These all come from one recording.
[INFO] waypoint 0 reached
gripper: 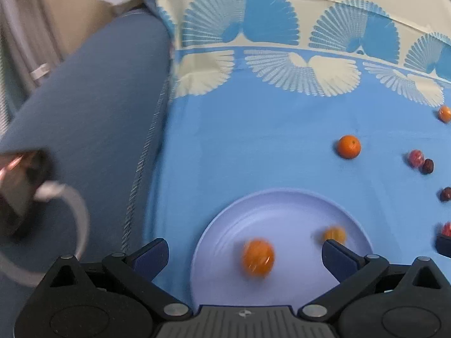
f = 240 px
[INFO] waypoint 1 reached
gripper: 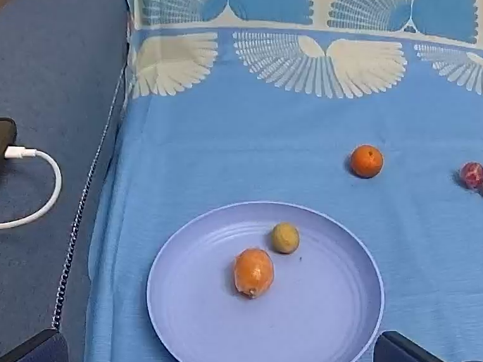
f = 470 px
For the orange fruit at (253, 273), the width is thirty-six millimetres.
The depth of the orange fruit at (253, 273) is four hundred three millimetres.
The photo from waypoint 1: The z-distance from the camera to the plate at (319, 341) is three hundred eighty-four millimetres.
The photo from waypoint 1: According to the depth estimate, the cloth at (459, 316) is three hundred ninety-five millimetres from the camera.
